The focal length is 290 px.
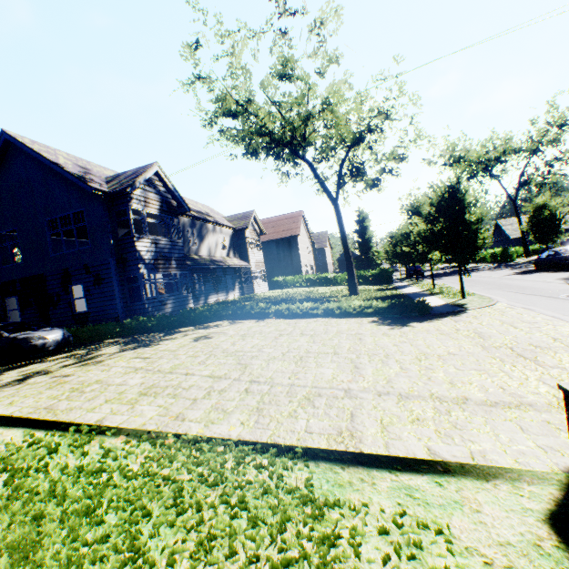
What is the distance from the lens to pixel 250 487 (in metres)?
3.32

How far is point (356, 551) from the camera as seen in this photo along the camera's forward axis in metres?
2.49

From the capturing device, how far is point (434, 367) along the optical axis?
6356mm

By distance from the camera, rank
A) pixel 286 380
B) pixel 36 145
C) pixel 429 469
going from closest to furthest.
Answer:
pixel 429 469, pixel 286 380, pixel 36 145

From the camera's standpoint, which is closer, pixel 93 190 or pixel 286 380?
pixel 286 380

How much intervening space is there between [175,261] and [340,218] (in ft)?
41.6

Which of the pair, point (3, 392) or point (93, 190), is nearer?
point (3, 392)

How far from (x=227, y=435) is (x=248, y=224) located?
86.6 ft

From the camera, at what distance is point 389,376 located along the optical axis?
6.01m

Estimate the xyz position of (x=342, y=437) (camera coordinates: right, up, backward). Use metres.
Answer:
(0.79, -2.08, -3.96)

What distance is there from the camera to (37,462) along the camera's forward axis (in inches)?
158

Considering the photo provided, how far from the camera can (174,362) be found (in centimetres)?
796

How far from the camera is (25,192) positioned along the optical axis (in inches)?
641

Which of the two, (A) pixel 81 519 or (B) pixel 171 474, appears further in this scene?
(B) pixel 171 474

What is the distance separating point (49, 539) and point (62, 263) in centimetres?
1674

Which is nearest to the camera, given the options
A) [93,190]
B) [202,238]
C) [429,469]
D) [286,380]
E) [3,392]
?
[429,469]

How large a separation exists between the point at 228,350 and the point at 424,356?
540 centimetres

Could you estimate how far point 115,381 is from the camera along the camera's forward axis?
6810 millimetres

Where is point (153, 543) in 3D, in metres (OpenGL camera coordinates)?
(-1.23, -2.44, -2.75)

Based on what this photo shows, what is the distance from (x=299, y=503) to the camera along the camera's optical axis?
3054 millimetres

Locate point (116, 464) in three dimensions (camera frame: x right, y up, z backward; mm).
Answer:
(-2198, -2367, -3842)

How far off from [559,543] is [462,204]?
14496mm

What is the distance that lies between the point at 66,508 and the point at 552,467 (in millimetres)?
5283
